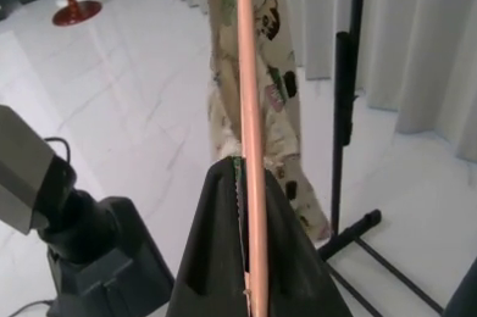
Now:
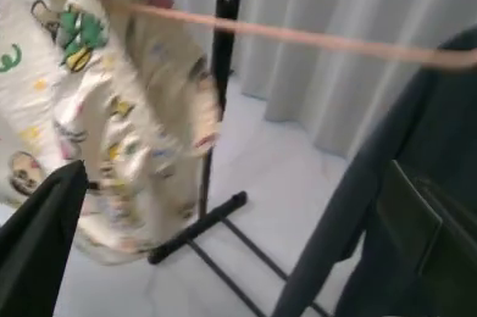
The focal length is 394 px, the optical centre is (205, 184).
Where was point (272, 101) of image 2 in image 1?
[404, 112]
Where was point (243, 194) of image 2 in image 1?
[376, 212]
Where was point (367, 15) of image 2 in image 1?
out of view
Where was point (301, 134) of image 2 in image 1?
[441, 145]
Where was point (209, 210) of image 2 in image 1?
[340, 230]
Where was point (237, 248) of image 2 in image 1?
[374, 269]
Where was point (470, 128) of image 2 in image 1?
out of view
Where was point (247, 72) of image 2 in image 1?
[372, 85]
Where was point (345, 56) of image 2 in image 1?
out of view
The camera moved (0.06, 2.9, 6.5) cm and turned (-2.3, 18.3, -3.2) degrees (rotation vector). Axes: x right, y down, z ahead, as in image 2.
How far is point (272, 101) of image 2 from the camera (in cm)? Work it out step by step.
In image 1: (404, 112)
Lens distortion: small
Corrected for the turn = (404, 112) rotated by (2.3, -18.3, 3.2) degrees = (268, 110)
Shift in y = 110 - 101 = 9 px, too small to triangulate
Depth by eye ≈ 161.7 cm
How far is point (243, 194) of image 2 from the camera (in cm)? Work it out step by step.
In image 1: (376, 212)
Lens distortion: small
Corrected for the turn = (376, 212) rotated by (2.3, -18.3, 3.2) degrees = (239, 200)
Shift in y = 200 - 194 = 6 px, too small to triangulate
Depth by eye ≈ 136.2 cm
